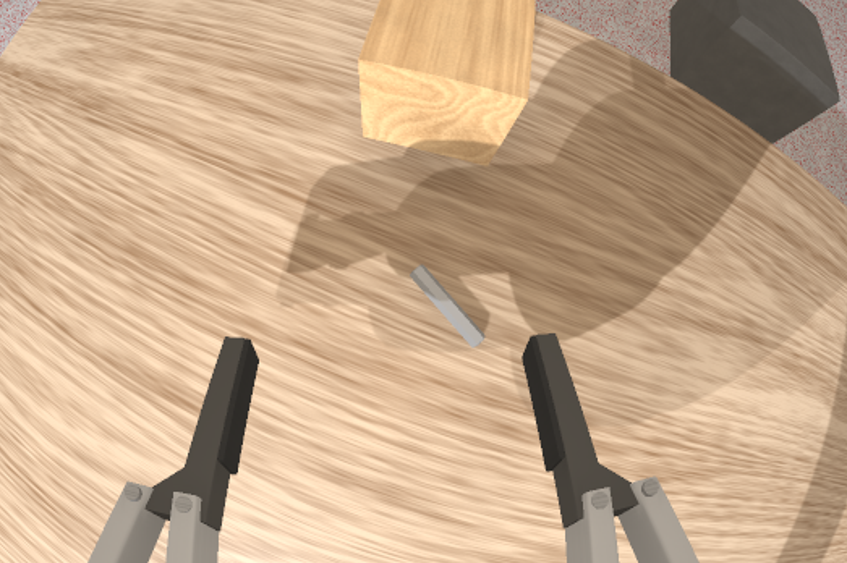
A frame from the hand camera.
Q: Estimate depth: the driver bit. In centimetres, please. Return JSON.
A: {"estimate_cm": 14.9}
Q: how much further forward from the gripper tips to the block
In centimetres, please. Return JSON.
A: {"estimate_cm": 5.3}
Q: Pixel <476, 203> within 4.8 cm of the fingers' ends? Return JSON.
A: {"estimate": false}
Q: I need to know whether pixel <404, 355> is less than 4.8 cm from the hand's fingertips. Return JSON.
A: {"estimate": true}
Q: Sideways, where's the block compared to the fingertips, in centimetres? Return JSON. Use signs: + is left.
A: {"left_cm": -1.7}
